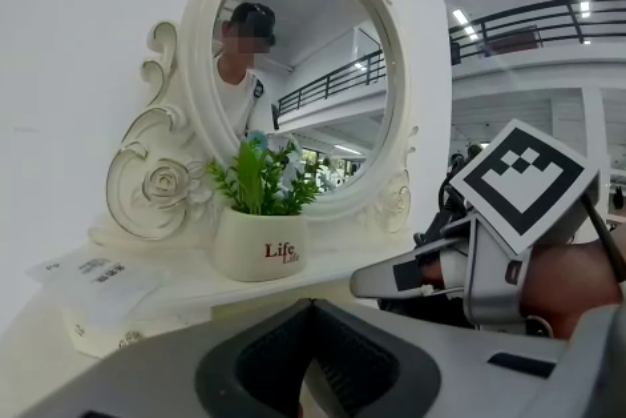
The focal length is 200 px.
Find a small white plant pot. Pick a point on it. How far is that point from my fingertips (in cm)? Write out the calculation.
Where the fingertips would meet: pixel (327, 291), depth ≈ 11.0 cm
Small white plant pot: pixel (255, 248), depth ≈ 21.5 cm
Ahead = object depth - fingertip depth = 21.5 - 11.0 = 10.5 cm
Right of the fingertips ≈ -7.3 cm
Down from the fingertips ≈ 0.1 cm
Total distance = √(ahead² + right² + down²) = √(10.5² + (-7.3)² + 0.1²) = 12.8 cm
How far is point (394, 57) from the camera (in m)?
0.465
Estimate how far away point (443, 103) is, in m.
0.661
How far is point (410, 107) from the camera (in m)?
0.490
